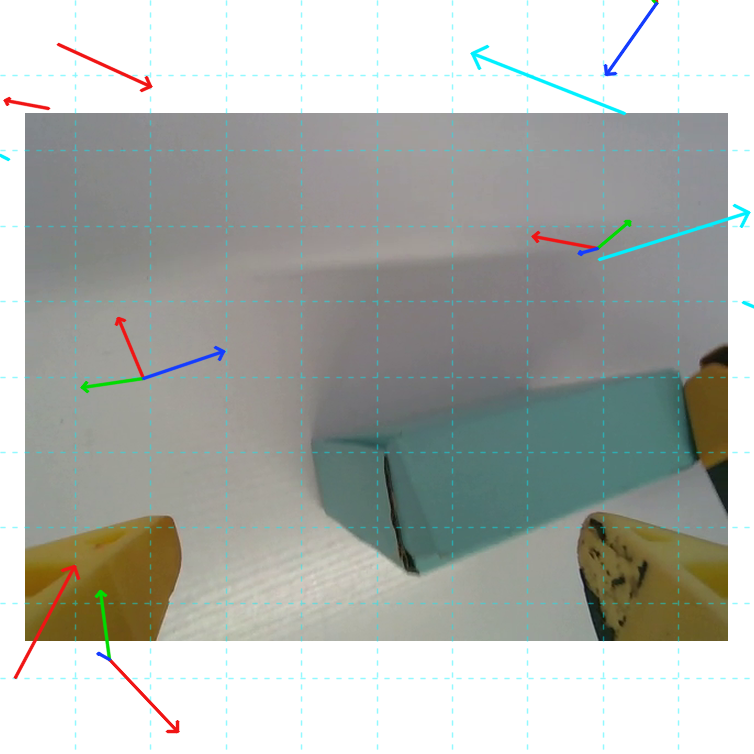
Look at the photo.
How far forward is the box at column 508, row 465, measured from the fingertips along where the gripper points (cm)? 5.7
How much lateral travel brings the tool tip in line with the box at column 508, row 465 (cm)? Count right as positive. +4.6
